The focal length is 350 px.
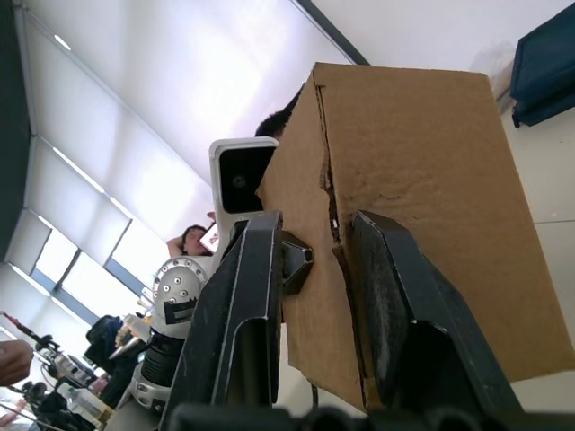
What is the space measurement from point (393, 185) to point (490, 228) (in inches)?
1.32

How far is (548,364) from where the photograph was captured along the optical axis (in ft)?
0.317

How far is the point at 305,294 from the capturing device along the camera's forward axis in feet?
0.418

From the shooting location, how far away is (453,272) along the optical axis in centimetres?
9.9

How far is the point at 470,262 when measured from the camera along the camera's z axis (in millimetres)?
102

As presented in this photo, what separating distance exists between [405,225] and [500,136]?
1.96 inches

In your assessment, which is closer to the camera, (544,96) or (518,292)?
(518,292)

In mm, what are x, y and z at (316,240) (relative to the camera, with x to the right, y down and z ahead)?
(10, 9, 114)

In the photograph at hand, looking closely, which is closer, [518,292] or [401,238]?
[401,238]

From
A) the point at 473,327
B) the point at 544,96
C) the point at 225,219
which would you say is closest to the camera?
the point at 473,327

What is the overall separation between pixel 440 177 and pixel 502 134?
31mm

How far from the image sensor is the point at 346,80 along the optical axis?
10.8 cm

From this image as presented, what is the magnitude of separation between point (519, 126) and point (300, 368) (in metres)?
0.545

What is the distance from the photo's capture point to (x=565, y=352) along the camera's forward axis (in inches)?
3.89

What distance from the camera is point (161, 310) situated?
292 mm

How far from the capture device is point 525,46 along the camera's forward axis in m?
0.539

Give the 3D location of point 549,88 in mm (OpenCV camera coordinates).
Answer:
(346, -163, 454)

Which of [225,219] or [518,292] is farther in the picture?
[225,219]

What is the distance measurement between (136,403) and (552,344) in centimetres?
31.0

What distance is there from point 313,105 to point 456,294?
0.069 meters

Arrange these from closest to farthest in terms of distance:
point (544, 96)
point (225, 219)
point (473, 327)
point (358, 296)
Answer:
1. point (473, 327)
2. point (358, 296)
3. point (225, 219)
4. point (544, 96)

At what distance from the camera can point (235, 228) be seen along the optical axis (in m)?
0.214

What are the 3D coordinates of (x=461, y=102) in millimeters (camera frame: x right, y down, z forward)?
(59, -37, 116)
